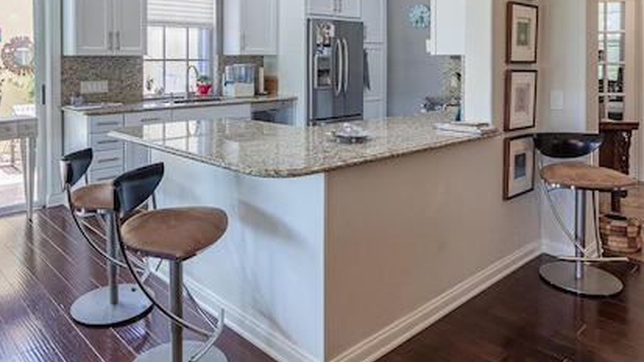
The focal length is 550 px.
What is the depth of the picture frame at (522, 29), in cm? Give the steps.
Endpoints: (522, 3), (521, 63)
Physical span ≈ 36.9 cm
Span in pixels = √((522 - 521)² + (63 - 3)²) = 60 px
Depth = focal length × physical span / span in pixels = 550 × 36.9 / 60 = 338.2 cm
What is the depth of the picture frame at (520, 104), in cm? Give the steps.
Endpoints: (521, 69), (519, 130)
Physical span ≈ 37.7 cm
Span in pixels = √((521 - 519)² + (130 - 69)²) = 61 px
Depth = focal length × physical span / span in pixels = 550 × 37.7 / 61 = 339.9 cm
